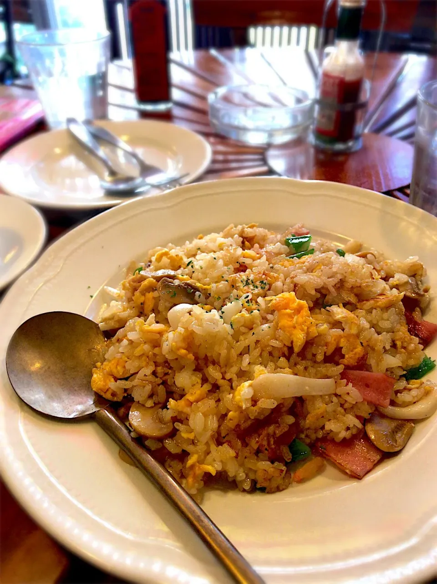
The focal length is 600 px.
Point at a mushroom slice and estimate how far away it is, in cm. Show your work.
Position in the image: (290, 386)
Endpoints: (251, 386), (335, 386)
Size in the image = 335 − 251 = 84 px
Real size ≈ 4.4 cm
Distance = focal length × real size ÷ size in the image = 600 × 4.4 ÷ 84 = 31.4 cm
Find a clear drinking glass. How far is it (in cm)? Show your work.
Position in the image: (68, 72)
Endpoints: (52, 30), (88, 119)
Size in the image = √((88 − 52)² + (119 − 30)²) = 96 px
Real size ≈ 9.0 cm
Distance = focal length × real size ÷ size in the image = 600 × 9.0 ÷ 96 = 56.2 cm
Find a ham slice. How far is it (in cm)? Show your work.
Position in the image: (350, 454)
Endpoints: (315, 446), (379, 459)
Size in the image = √((379 − 315)² + (459 − 446)²) = 65 px
Real size ≈ 3.5 cm
Distance = focal length × real size ÷ size in the image = 600 × 3.5 ÷ 65 = 32.3 cm
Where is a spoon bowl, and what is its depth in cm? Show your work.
Position in the image: (56, 363)
Endpoints: (53, 313), (58, 417)
Size in the image = √((58 − 53)² + (417 − 313)²) = 104 px
Real size ≈ 5.8 cm
Distance = focal length × real size ÷ size in the image = 600 × 5.8 ÷ 104 = 33.5 cm
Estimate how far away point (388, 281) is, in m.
0.370
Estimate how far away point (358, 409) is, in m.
0.330
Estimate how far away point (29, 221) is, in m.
0.414
